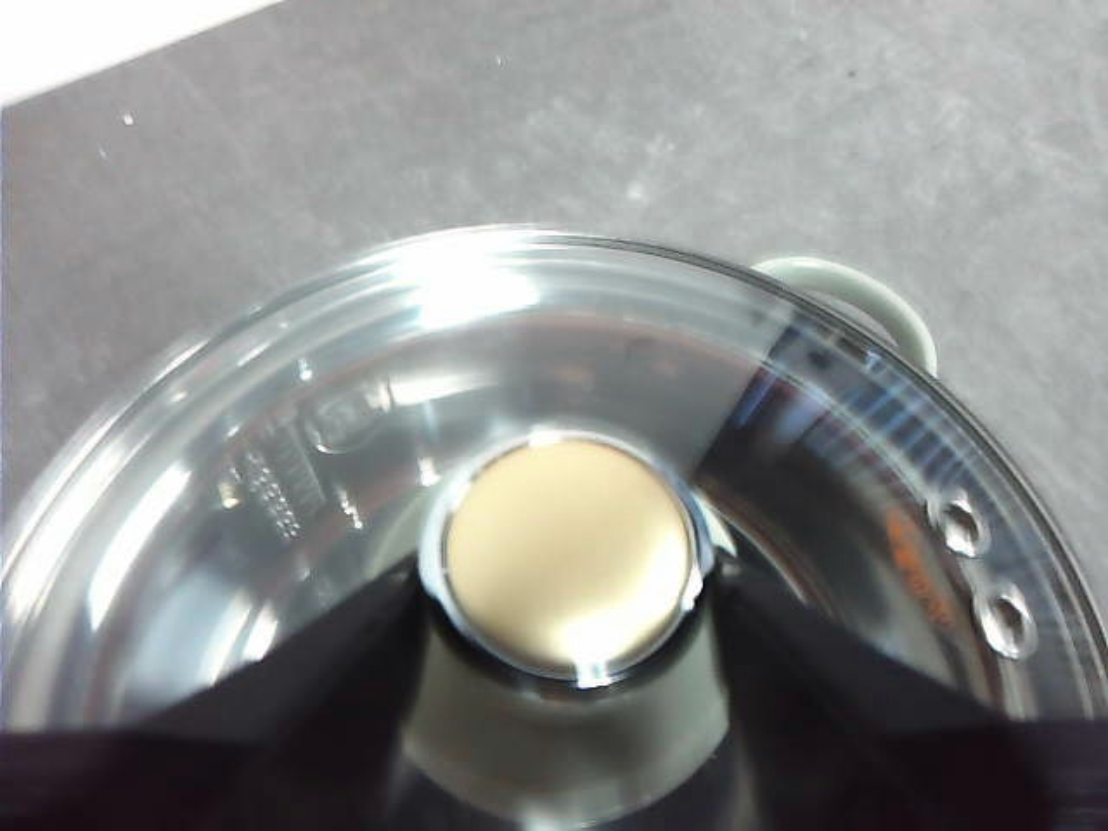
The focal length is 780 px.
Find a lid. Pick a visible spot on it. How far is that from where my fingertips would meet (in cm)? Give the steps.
Where the fingertips would meet: at (573, 605), depth ≈ 12.3 cm
Lid: at (412, 449), depth ≈ 23.0 cm
Ahead = object depth - fingertip depth = 23.0 - 12.3 = 10.7 cm
Right of the fingertips ≈ -4.6 cm
Down from the fingertips ≈ -2.0 cm
Straight-line distance = √(ahead² + right² + down²) = √(10.7² + (-4.6)² + (-2.0)²) = 11.8 cm
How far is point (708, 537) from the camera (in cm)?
11.9
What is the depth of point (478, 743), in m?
0.12
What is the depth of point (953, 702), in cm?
8.2
